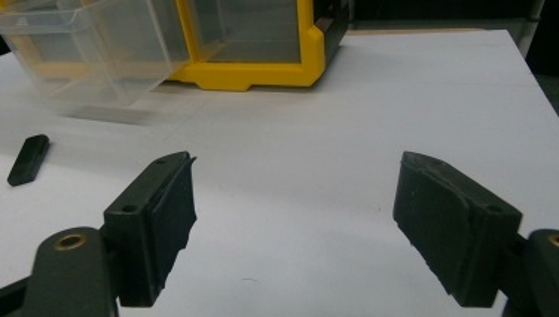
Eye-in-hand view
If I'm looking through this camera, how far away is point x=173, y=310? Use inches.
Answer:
5.6 in
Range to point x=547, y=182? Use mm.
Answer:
188 mm
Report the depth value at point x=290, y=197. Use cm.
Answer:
19.6 cm
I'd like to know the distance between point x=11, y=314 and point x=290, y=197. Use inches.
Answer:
5.9 in
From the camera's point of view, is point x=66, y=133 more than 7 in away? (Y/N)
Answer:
Y
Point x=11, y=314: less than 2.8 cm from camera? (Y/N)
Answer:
N
